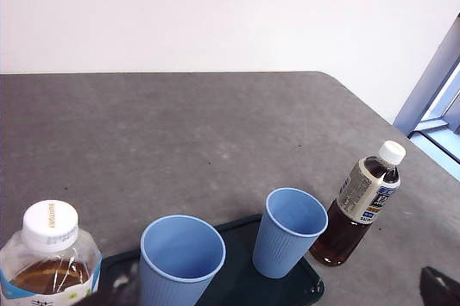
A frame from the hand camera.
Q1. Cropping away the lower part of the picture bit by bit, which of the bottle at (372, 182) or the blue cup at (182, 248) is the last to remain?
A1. the bottle

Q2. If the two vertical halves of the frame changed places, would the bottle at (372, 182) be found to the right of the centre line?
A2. no

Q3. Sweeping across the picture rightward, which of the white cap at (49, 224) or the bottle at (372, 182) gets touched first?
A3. the white cap

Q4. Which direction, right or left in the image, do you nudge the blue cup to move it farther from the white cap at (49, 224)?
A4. right

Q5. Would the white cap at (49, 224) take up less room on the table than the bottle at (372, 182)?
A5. yes

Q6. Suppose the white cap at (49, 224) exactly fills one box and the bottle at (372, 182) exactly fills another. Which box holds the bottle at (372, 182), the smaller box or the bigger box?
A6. the bigger box

